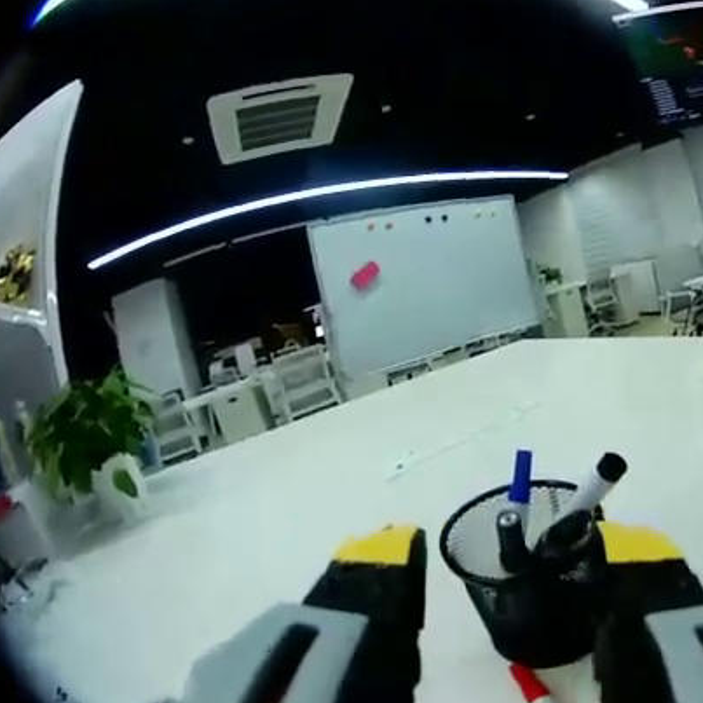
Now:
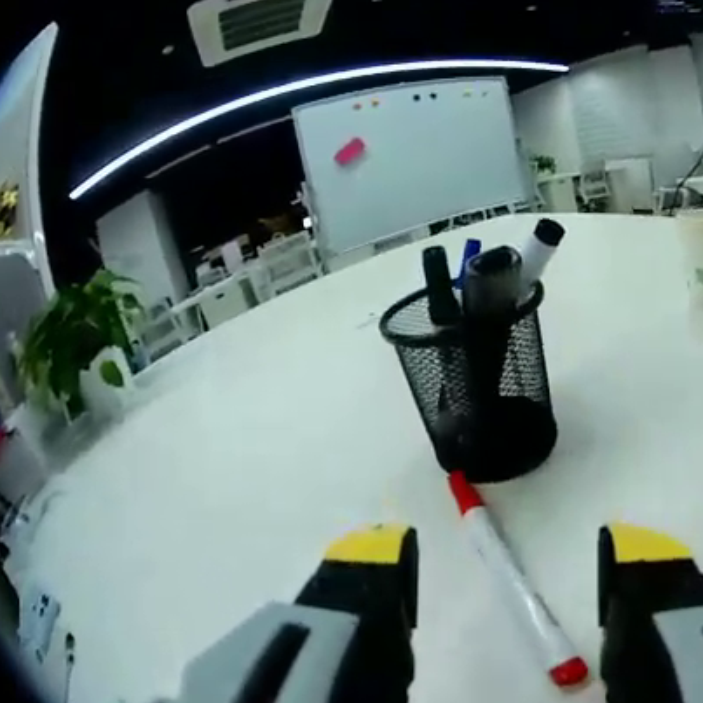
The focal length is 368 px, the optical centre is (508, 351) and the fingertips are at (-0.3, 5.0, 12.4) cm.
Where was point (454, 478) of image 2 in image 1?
[516, 668]
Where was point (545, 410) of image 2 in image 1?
[597, 589]
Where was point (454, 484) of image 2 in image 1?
[516, 673]
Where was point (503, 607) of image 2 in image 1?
out of view
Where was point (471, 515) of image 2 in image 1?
out of view
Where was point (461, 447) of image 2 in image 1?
[515, 626]
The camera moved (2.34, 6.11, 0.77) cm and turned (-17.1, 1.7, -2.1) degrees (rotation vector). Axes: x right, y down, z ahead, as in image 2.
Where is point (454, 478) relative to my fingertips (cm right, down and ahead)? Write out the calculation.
Match in image 1: (516, 668)
Lens distortion: large, but it mostly cancels out here
With the camera's turn undone = (516, 668) rotated by (17.1, -1.7, 2.1) degrees = (497, 512)
Shift in x = 497 - 454 = 43 px
Pixels from centre = 497 - 508 = -11 px
Depth = (focal length × move right - pixels from centre × move ahead) / shift = (368 × 2.34 - (-11) × 0.77) / 43 = (861.12 - (-8.47)) / 43 = 869.59 / 43 = 20.2 cm
Right of the camera ≈ -3.1 cm
Down from the camera ≈ 7.3 cm
From the fingertips = (right, down, depth) - fingertips = (-3.1, 7.3, 20.2) - (-0.3, 5.0, 12.4) = (-2.8, 2.3, 7.8) cm
If I closed now, would that point be between the fingertips? no
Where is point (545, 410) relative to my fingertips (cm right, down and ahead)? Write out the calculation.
Match in image 1: (597, 589)
Lens distortion: too large to triangulate
Estimated depth ≈ 20.7 cm
Right of the camera = (x - centre x) × depth / focal length = (545 - 508) × 20.7 / 368 = 2.1 cm
Down from the camera = (y - centre y) × depth / focal length = (410 - 351) × 20.7 / 368 = 3.3 cm
From the fingertips = (right, down, depth) - fingertips = (2.1, 3.3, 20.7) - (-0.3, 5.0, 12.4) = (2.4, -1.7, 8.3) cm
If I closed now, would that point be between the fingertips? no
